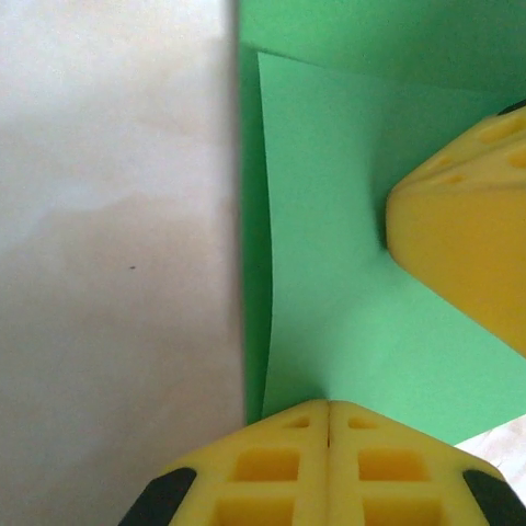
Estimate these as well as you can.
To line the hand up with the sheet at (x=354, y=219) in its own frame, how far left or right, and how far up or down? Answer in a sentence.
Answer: Aligning the claw with the sheet at (x=354, y=219) in the end effector's frame takes 5 millimeters right and 41 millimeters up.
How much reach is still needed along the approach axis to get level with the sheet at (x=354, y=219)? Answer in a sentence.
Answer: Moving straight along its axis, the tool tip reaches the level of the sheet at (x=354, y=219) after 16 millimeters.
